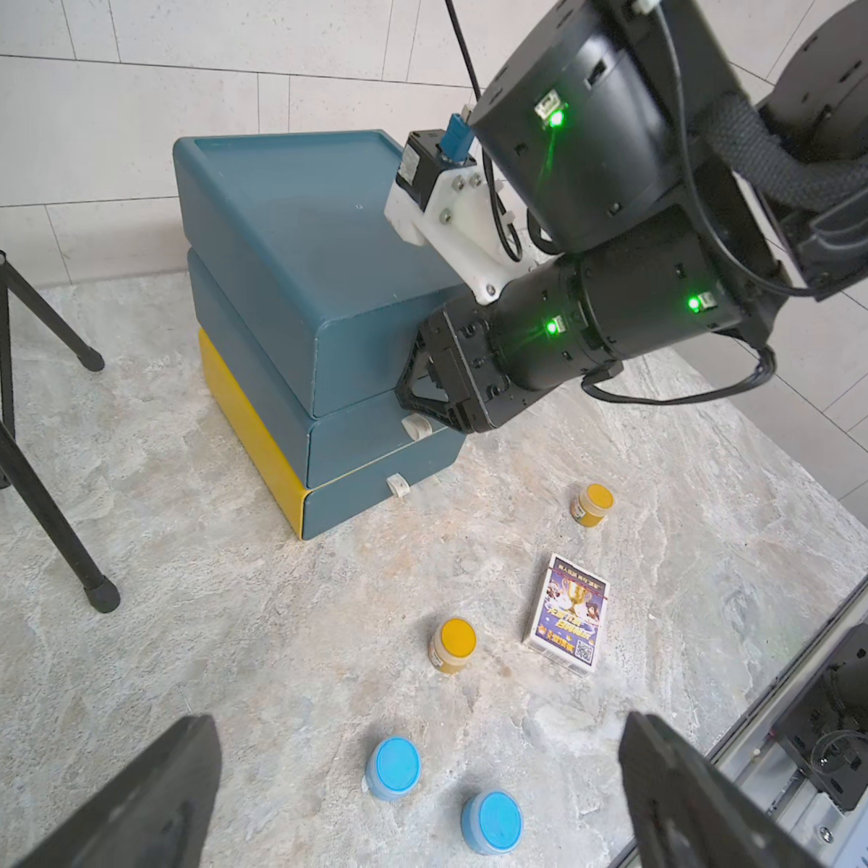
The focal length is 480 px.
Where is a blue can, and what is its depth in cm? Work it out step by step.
Pixel: (492, 821)
Edges: (461, 822), (522, 822)
Apparent span = 522 - 461 = 61 px
Real span: about 4.0 cm
Distance from the camera = focal length * real span / apparent span = 480 * 4.0 / 61 = 31.5 cm
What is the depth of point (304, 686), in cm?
35.7
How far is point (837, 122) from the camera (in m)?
0.15
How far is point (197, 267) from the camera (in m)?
0.36
